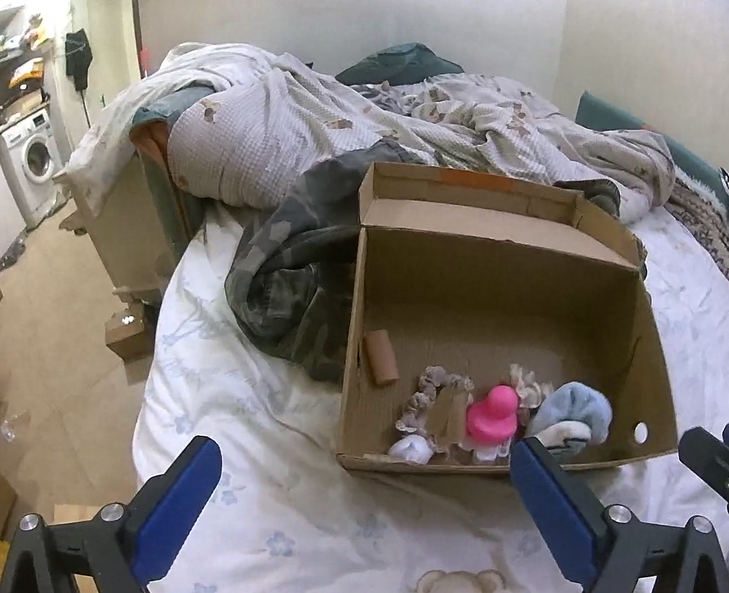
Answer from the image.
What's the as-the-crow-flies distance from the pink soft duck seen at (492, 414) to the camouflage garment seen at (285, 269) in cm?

~24.9 cm.

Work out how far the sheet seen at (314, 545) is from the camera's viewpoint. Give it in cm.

~21.3 cm.

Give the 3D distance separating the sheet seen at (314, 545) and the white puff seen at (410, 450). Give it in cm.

~11.0 cm.

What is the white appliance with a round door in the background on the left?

It is a front-loading washing machine.

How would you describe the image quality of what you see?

Soft and slightly grainy

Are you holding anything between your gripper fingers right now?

No, the gripper fingers are open and empty.

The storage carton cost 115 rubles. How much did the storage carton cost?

115 rubles

